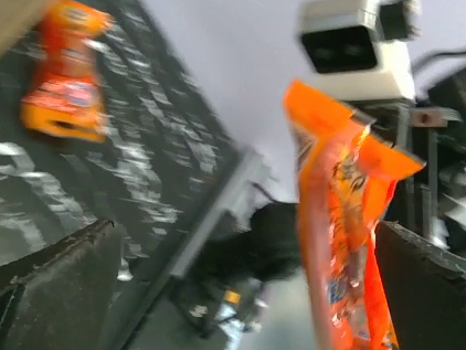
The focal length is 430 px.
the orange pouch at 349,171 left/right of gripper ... Right.
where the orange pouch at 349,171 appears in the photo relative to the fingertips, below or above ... Above.
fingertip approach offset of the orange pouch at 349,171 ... 0.02 meters.
